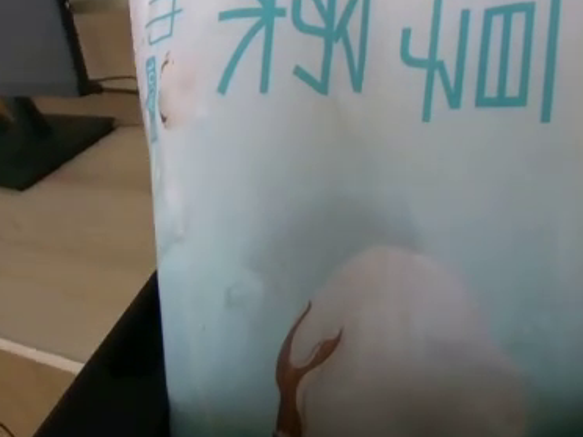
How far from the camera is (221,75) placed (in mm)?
74

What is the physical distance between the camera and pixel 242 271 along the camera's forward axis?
0.08 metres

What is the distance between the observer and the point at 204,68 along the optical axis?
0.07 m

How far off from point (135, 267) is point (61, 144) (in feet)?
1.15

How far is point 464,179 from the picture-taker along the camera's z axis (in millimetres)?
71

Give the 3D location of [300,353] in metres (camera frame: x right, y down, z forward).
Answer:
(0.001, 0.020, 0.076)

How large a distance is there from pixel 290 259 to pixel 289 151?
0.02m

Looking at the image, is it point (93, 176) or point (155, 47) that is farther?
point (93, 176)

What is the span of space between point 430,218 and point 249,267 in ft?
0.09

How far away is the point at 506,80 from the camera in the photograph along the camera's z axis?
6.9 centimetres

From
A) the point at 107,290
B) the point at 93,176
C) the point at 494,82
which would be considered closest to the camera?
the point at 494,82

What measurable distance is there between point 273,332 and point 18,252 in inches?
22.04

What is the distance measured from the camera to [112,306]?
442 millimetres

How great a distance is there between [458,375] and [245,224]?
3.9cm

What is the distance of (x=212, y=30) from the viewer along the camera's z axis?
74 mm

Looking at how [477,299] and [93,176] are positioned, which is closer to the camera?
[477,299]

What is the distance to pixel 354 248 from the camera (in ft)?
0.24

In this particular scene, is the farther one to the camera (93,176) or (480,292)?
(93,176)

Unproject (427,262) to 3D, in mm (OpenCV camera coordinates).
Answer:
(20, 6, 73)

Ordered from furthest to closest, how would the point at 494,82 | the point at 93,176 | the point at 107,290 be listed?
the point at 93,176, the point at 107,290, the point at 494,82

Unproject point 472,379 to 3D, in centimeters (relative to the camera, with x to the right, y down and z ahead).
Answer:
(2.7, 2.4, 7.4)

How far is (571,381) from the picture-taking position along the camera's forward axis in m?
0.07
